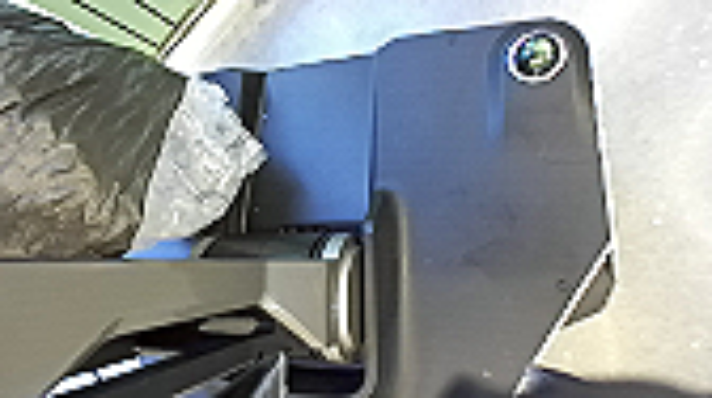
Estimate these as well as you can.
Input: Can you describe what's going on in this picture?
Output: A dark grey mechanical part with a round, shiny, lens-like circle near one corner fills much of the view, joined to a greyish arm. A crinkled dark plastic bag with a paler, silvery end is at the upper left. Behind them is a bright, pale surface, with a patch of green crossed by dark lines in the top left corner.
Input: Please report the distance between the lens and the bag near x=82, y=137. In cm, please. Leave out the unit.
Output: 29.4
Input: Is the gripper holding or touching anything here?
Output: It's hard to tell, but a crinkled, shiny dark bag sits right beside the gripper and may be touching it.
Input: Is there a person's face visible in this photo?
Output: No, there's no face in view.
